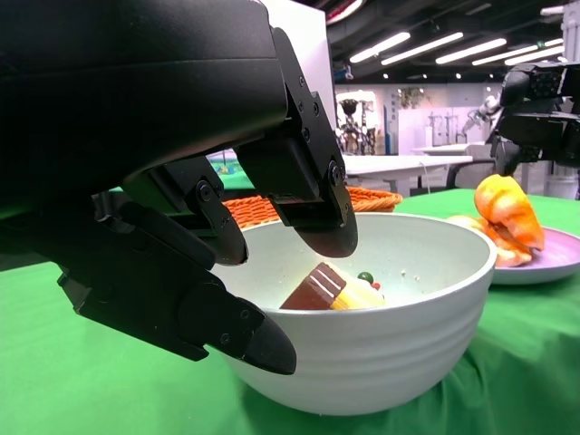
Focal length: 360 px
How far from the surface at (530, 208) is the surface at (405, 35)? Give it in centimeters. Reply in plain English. Roughly 641 cm in a straight line.
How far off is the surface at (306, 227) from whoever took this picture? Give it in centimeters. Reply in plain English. It's roughly 15 cm from the lens.
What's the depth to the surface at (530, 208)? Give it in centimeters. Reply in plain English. 41 cm from the camera.
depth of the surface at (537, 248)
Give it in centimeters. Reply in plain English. Roughly 42 cm.
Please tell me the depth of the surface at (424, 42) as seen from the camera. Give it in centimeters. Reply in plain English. Estimated at 587 cm.
